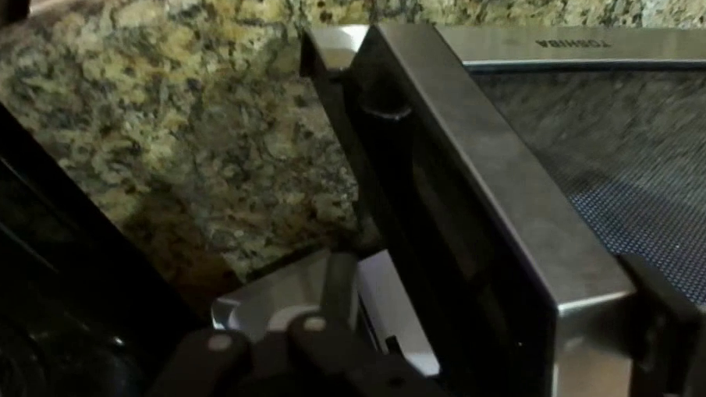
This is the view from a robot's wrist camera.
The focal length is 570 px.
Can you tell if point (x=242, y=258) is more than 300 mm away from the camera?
yes
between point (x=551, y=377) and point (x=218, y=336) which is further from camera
point (x=551, y=377)
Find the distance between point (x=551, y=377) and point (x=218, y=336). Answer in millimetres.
around 84 mm
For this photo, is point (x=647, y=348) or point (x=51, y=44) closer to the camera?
point (x=647, y=348)
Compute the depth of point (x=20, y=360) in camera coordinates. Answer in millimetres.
around 352 mm
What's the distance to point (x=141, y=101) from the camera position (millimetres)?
around 330 mm
